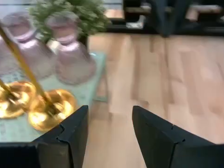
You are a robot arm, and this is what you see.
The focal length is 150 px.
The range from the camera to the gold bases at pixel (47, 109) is 19.7 centimeters.
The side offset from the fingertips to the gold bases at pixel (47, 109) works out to 7.6 centimeters left.
